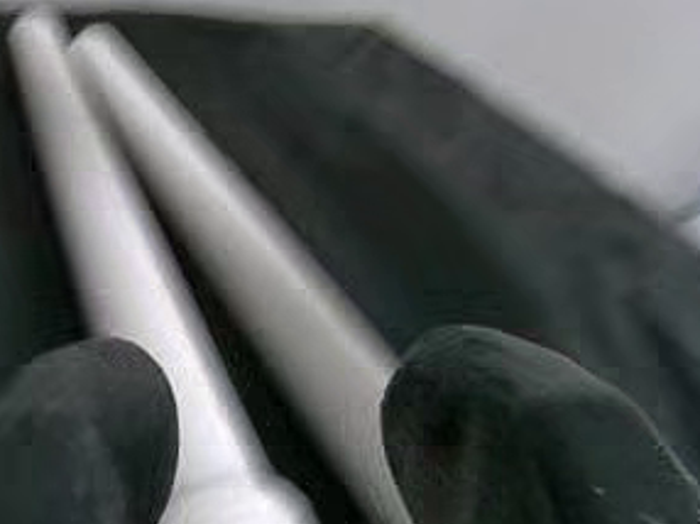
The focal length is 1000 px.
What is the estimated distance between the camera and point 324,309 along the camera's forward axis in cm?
34.6

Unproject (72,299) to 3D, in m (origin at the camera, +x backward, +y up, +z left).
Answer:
(-0.339, -0.013, 0.096)

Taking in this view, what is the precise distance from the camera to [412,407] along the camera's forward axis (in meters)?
0.10

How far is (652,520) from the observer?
65 mm

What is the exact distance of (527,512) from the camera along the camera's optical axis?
0.233 feet

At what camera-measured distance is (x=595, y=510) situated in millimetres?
65

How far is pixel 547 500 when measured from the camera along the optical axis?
0.07 metres

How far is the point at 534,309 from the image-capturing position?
0.47 m

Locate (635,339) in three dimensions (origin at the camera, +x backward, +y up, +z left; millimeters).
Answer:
(-483, -36, -130)

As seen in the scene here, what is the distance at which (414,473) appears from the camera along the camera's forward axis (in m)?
0.10

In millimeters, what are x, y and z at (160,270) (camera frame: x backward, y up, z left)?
(-339, -3, 65)

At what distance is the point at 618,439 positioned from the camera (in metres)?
0.07

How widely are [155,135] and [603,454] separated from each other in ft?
1.23
